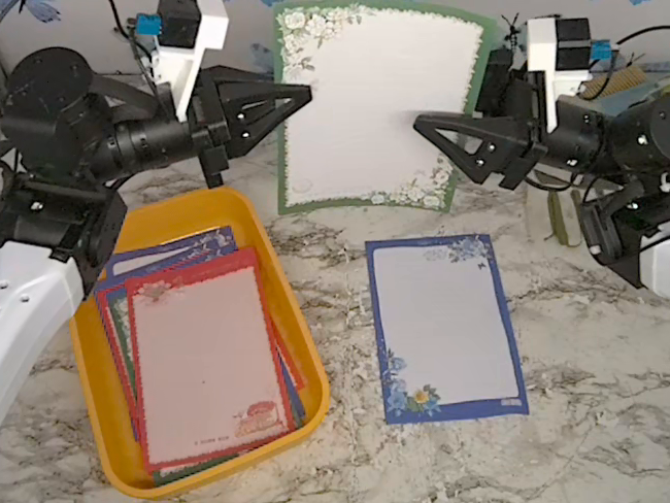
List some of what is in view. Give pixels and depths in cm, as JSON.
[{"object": "yellow plastic storage tray", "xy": [222, 210], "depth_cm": 99.3}, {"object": "stack of stationery papers", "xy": [192, 307], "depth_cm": 97.3}]
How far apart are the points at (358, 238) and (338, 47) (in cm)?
49.3
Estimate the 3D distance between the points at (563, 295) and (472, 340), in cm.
14.2
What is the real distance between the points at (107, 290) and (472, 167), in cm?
54.5
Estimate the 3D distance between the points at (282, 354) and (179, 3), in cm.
51.7
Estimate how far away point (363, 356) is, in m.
0.942
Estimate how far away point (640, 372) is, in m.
0.929
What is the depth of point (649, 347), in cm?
95.0
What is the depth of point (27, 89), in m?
0.530
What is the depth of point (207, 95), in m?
0.599
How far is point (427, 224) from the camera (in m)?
1.063
